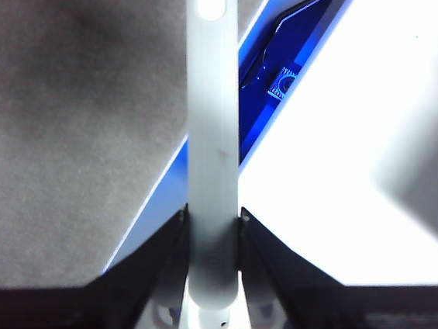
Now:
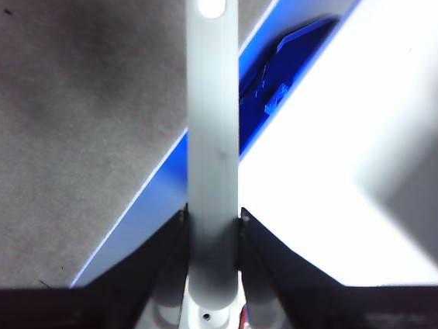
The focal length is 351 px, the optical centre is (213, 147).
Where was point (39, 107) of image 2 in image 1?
[33, 129]
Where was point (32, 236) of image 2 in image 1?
[42, 255]
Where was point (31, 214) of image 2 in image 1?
[38, 235]
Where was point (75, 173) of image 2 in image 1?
[77, 191]
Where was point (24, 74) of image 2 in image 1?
[14, 97]
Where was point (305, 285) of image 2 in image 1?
on the gripper
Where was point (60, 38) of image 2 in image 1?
[45, 56]
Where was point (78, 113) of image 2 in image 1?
[73, 131]
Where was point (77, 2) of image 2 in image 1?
[58, 18]
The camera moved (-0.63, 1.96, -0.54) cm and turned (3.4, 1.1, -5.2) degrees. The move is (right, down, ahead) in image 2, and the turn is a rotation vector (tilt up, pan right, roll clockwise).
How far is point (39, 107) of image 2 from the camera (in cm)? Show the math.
Same point in image 1: (33, 129)
Lens distortion: small
Without the rotation = (33, 129) rotated by (-3.4, -1.1, 5.2) degrees = (26, 133)
Shift in y = 133 - 107 = 26 px
Pixels from centre = 133 - 147 = -14 px
Depth = (focal length * move down - pixels from centre * move ahead) / shift = (351 * 1.96 - (-14) * (-0.54)) / 26 = (687.96 - 7.56) / 26 = 680.4 / 26 = 26.2 cm
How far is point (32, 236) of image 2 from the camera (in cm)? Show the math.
Same point in image 1: (42, 255)
Lens distortion: small
Without the rotation = (42, 255) rotated by (-3.4, -1.1, 5.2) degrees = (20, 263)
Shift in y = 263 - 236 = 27 px
Pixels from centre = 263 - 147 = 116 px
Depth = (focal length * move down - pixels from centre * move ahead) / shift = (351 * 1.96 - 116 * (-0.54)) / 27 = (687.96 - (-62.64)) / 27 = 750.6 / 27 = 27.8 cm
